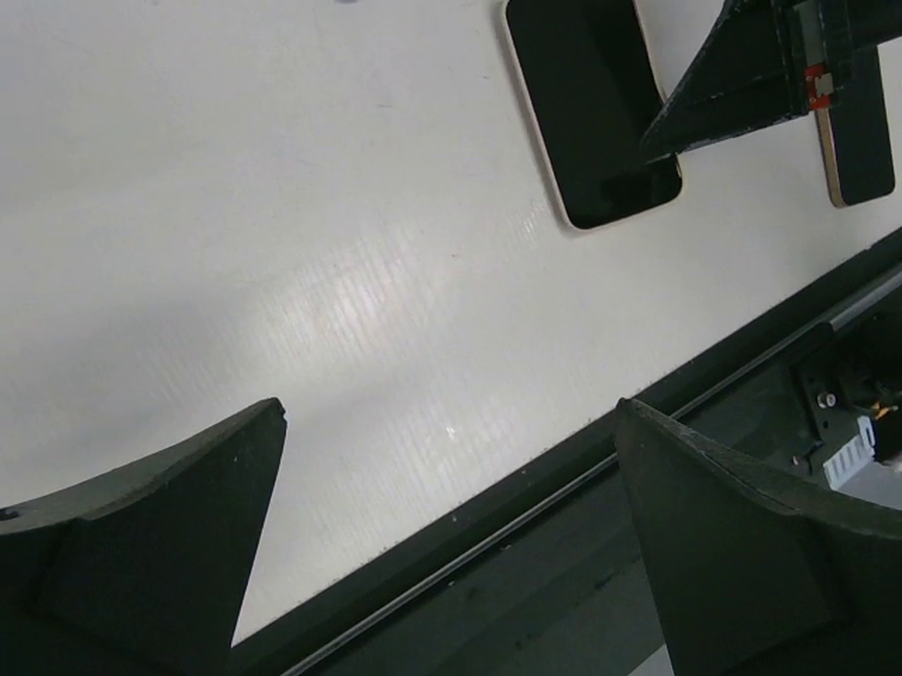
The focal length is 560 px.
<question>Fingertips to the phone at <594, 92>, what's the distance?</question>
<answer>Approx. 28.3 centimetres.</answer>
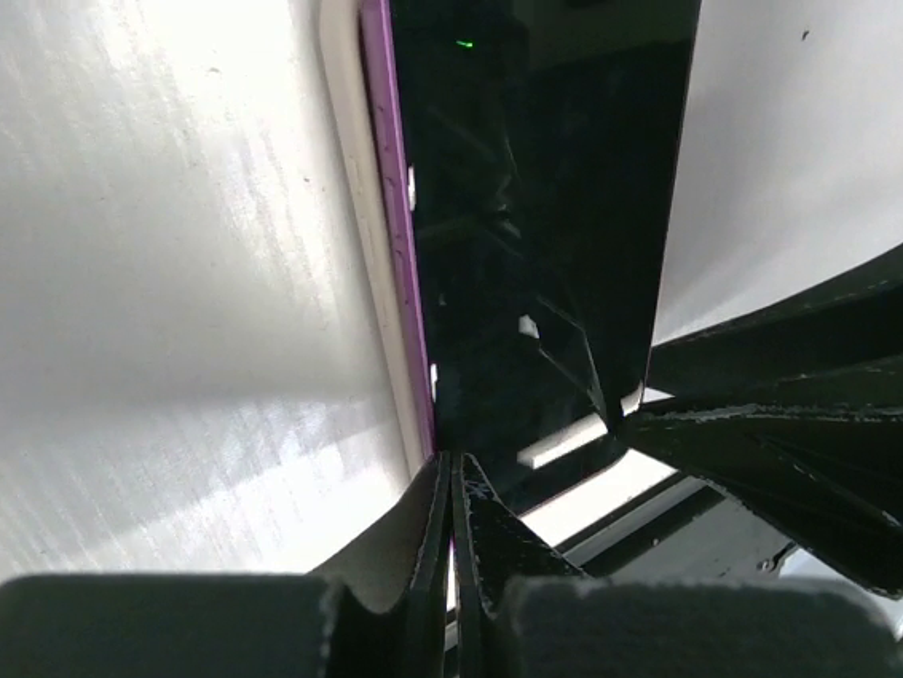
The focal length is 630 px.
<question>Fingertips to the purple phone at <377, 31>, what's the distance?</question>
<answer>Approx. 9.1 centimetres.</answer>
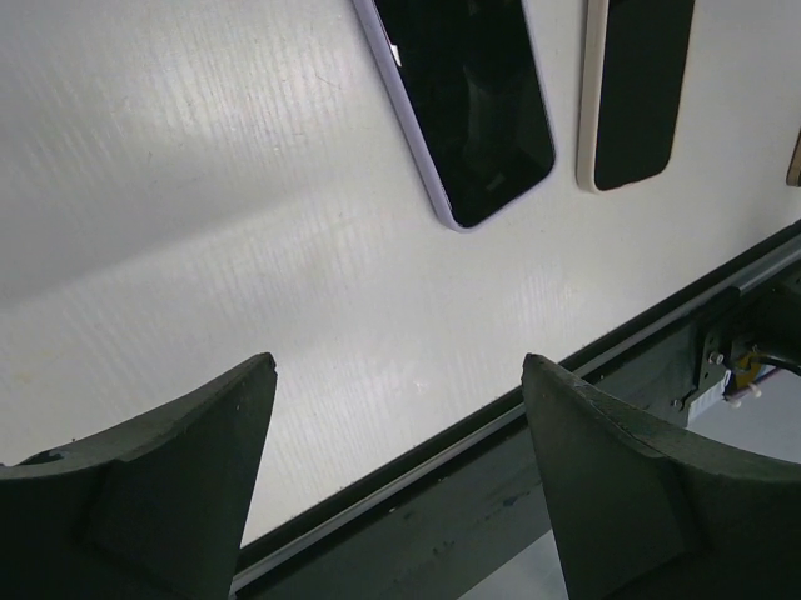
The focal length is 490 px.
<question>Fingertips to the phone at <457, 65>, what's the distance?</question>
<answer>Approx. 13.9 centimetres.</answer>
